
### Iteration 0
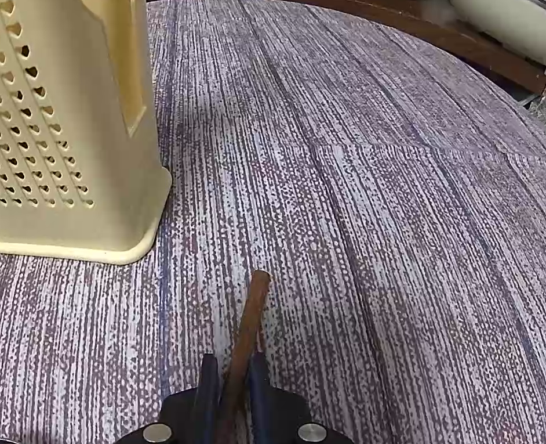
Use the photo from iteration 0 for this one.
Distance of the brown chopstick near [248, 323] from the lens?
132 millimetres

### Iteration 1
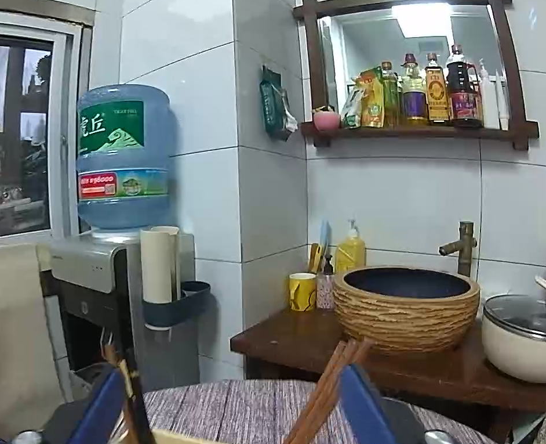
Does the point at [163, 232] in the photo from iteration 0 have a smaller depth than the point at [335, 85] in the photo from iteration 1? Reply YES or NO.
YES
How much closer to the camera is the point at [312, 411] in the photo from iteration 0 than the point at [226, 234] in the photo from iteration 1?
814 millimetres
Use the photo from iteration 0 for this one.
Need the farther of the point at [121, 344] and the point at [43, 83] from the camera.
The point at [121, 344]
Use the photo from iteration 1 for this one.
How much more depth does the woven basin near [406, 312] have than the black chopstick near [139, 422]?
427 millimetres
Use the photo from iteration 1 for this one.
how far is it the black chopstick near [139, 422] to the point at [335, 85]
1165 millimetres
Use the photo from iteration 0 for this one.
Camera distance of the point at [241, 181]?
184 millimetres
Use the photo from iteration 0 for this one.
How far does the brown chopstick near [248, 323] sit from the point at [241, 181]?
80 millimetres
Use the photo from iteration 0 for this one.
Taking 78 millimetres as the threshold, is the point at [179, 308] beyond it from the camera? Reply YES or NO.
YES
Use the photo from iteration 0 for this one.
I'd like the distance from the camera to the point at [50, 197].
117 millimetres
